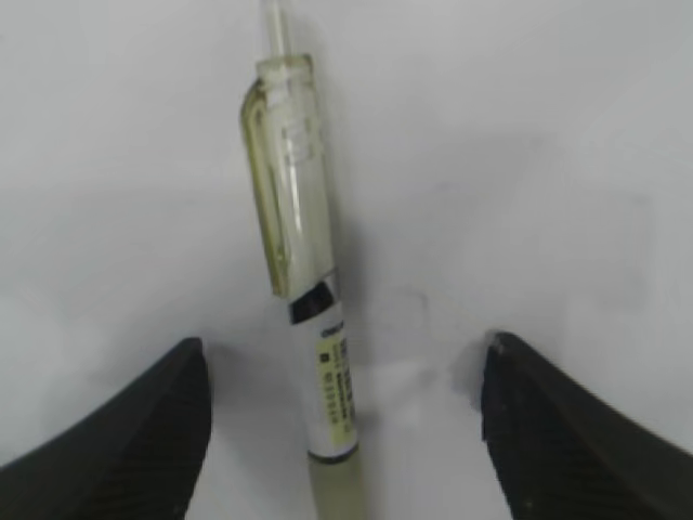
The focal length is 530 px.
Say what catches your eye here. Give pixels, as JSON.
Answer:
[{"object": "clear yellow-green pen", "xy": [309, 294]}]

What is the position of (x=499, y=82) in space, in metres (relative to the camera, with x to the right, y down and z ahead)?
(0.031, -0.032, 0.108)

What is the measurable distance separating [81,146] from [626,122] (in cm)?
11.3

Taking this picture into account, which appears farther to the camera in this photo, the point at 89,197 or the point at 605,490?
the point at 89,197

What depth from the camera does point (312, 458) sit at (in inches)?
4.68

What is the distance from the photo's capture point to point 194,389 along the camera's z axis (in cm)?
10.6

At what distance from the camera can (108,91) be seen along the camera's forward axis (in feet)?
0.365

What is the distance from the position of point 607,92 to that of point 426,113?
3.6 centimetres

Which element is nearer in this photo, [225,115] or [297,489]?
[225,115]

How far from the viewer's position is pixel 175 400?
97mm

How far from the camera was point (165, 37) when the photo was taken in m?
0.108

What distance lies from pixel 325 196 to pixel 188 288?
0.129ft

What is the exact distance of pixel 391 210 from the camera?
0.115m

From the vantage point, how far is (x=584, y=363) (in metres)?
0.121

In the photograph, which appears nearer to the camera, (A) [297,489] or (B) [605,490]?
(B) [605,490]

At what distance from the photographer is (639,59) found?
0.106 m

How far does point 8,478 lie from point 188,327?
0.056 m

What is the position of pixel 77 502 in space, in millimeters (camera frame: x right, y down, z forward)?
(-32, 31, 63)
